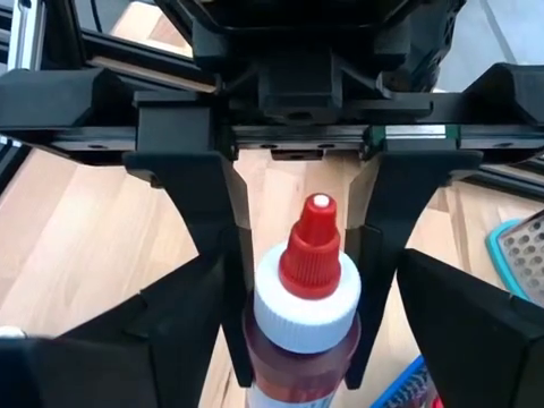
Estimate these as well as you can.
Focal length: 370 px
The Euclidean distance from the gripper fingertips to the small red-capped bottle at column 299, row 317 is 2.7 centimeters.
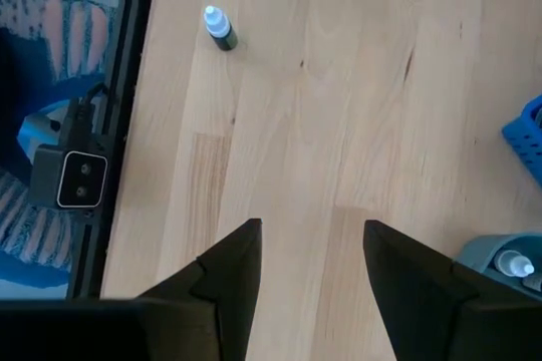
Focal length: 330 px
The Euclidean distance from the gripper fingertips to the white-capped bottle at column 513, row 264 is 18.2 centimeters.
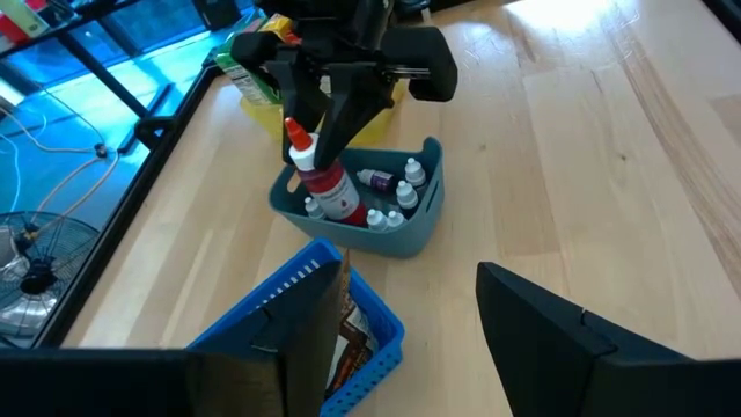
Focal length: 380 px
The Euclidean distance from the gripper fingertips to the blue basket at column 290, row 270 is 20.8 centimeters.
